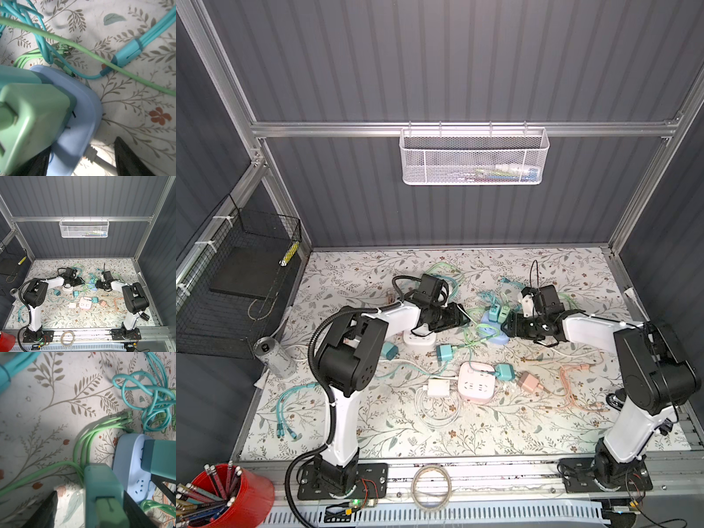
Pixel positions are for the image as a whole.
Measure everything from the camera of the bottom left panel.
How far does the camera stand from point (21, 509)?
0.08 meters

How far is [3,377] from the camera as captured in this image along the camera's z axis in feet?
0.20

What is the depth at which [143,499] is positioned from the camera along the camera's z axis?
0.15 metres

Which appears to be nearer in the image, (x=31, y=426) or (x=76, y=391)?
(x=31, y=426)

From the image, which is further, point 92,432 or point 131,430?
point 131,430

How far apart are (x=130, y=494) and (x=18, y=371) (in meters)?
0.16

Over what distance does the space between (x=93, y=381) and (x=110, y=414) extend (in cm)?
4.4

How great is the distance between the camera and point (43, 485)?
91 mm

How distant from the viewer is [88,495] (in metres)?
0.07

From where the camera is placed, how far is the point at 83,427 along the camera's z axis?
4.46 inches

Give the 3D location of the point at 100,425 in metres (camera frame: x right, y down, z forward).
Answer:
(0.017, -0.018, 0.129)

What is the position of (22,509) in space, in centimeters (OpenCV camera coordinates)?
(-5.4, 5.4, 8.2)

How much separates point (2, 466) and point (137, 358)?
0.24 metres

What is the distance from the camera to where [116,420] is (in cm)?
14.8

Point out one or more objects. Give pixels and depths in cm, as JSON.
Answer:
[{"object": "green plug", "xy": [101, 489], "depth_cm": 7.3}]

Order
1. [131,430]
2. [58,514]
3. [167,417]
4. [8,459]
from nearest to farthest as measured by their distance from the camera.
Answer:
[8,459] < [58,514] < [167,417] < [131,430]

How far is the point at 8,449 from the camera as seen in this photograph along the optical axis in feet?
0.24

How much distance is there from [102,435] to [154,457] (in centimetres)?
7.0
